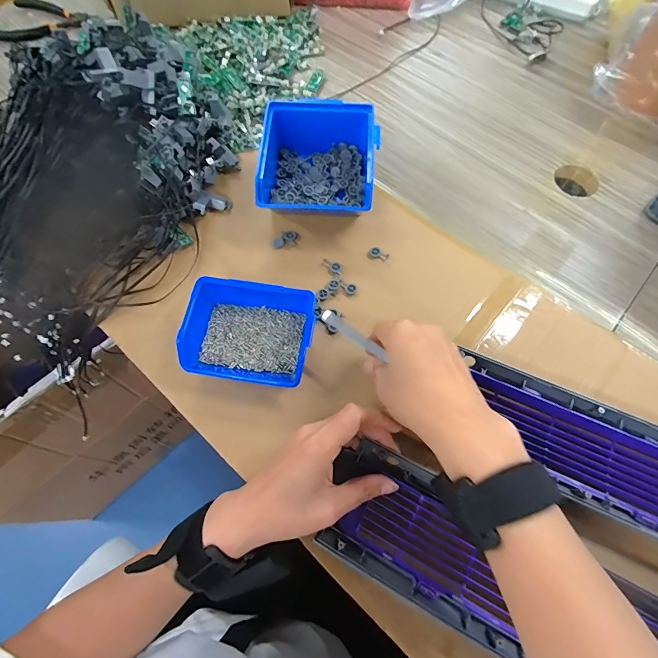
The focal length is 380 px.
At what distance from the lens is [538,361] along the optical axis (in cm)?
35.4

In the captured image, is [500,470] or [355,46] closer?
[500,470]

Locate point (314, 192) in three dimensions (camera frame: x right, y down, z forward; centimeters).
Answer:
(-1.6, -15.3, 42.2)

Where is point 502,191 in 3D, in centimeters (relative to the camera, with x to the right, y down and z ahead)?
(20.9, -16.6, 45.4)

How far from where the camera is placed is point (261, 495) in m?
0.27

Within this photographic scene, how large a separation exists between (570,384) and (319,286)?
0.25 metres

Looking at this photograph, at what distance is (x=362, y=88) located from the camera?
52.7 centimetres

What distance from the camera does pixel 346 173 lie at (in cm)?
43.5

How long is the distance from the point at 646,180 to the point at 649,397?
28.2cm

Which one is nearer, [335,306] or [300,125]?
[335,306]

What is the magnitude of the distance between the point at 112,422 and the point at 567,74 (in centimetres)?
97.9

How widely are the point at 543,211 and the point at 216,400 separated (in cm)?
41.9

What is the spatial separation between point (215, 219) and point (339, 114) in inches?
7.17

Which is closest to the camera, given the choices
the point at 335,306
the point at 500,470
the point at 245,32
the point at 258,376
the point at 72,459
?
the point at 500,470

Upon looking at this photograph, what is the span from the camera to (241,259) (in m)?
0.40

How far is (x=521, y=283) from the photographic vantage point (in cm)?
38.8

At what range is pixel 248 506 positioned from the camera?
0.872ft

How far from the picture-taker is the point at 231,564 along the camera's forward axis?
267 mm

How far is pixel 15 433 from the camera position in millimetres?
582

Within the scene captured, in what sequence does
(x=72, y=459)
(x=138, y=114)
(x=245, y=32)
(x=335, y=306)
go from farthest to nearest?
(x=72, y=459) > (x=245, y=32) > (x=138, y=114) > (x=335, y=306)

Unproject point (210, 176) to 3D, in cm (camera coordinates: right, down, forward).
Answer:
(-13.3, -17.0, 41.9)

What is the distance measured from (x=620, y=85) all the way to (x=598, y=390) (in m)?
0.44

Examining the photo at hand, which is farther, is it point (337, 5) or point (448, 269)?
point (337, 5)
